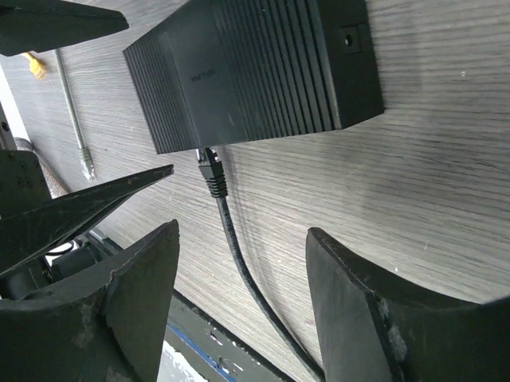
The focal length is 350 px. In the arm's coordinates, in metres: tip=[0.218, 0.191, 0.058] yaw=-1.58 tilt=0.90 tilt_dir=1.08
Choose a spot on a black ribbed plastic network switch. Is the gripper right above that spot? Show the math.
Black ribbed plastic network switch: at (254, 69)
Where the gripper would land: (305, 196)
Gap right in the image ≈ -0.011 m
Gap up in the image ≈ 0.064 m
Image right, in the arm's axes = (cos(yaw), sin(yaw)) = (cos(-1.58), sin(-1.58)) = (-0.009, -1.000)
Image up, in the arm's axes = (-sin(yaw), cos(yaw)) = (1.000, -0.009)
Move = gap right * image right + gap up * image up = -0.011 * (-0.009, -1.000) + 0.064 * (1.000, -0.009) = (0.064, 0.010) m
Target = tip + move = (0.218, 0.191) + (0.064, 0.010) = (0.282, 0.201) m
Distance to move = sqrt(0.064^2 + 0.010^2) = 0.065 m
Lined up (within 0.02 m)? 0.065 >= 0.02, so no
